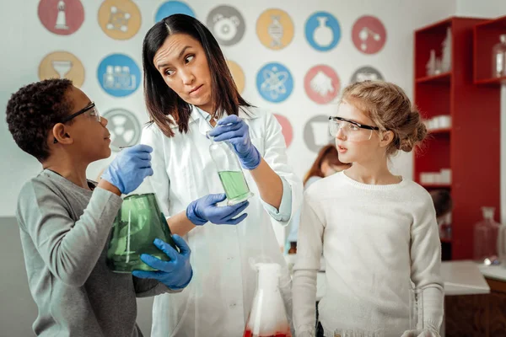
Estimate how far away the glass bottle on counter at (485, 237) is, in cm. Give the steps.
Edges: (487, 206), (483, 260)
Actual size: about 37.0 cm
Size in the image = sqrt((487 - 483)^2 + (260 - 206)^2) = 54 px
Focal length: about 530 px
Depth = focal length * actual size / size in the image = 530 * 37.0 / 54 = 363.1 cm
